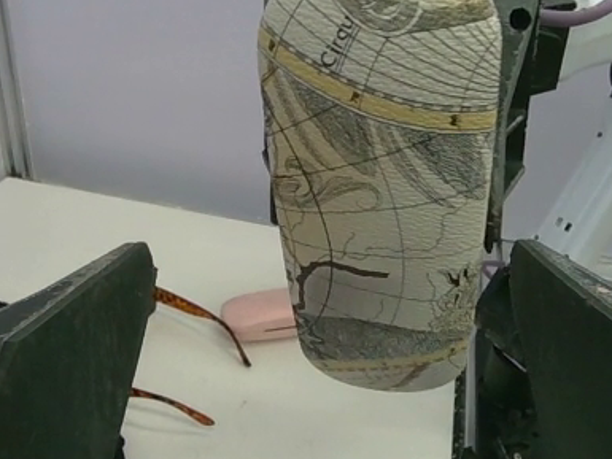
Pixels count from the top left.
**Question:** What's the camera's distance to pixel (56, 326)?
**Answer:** roughly 3.9 inches

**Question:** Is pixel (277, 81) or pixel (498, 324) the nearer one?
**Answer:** pixel (277, 81)

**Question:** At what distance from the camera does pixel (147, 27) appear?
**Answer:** roughly 33.6 inches

